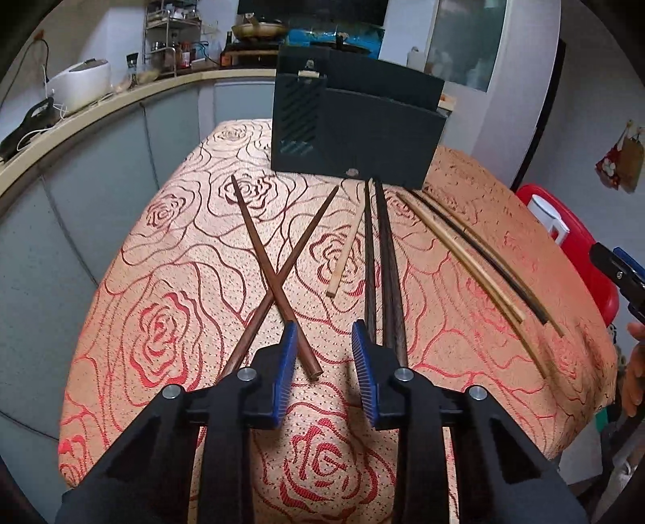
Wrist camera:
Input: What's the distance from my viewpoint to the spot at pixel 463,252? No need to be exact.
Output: The depth is 23 centimeters.
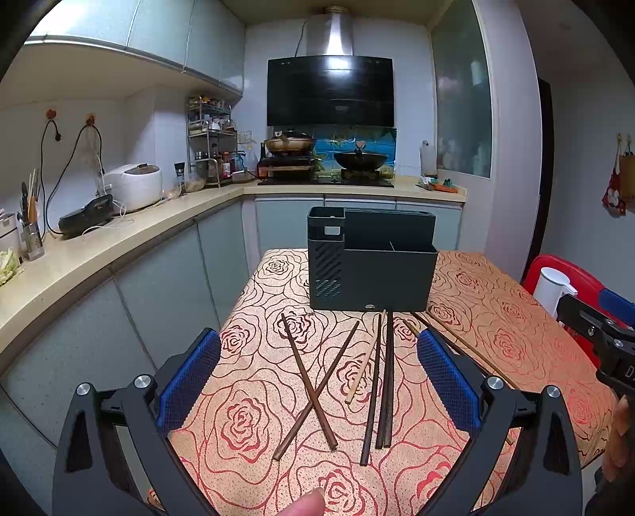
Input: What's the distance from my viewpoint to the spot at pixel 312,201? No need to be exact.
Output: The depth is 122 centimeters.
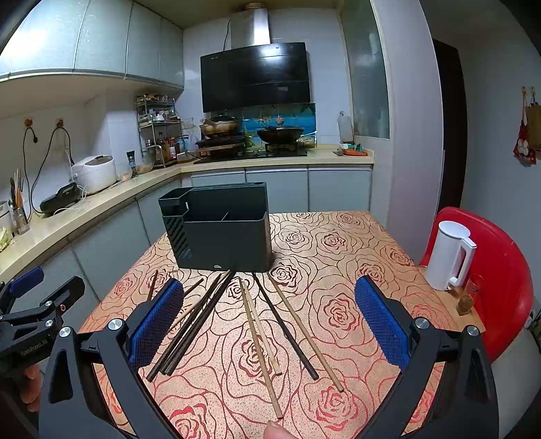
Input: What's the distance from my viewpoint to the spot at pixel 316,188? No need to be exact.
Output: The depth is 122 centimeters.
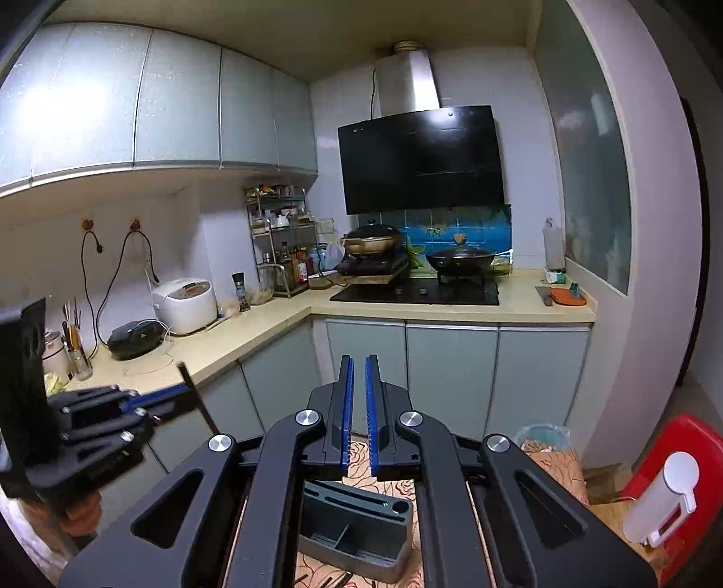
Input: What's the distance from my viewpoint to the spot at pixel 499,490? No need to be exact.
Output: The depth is 5 centimeters.
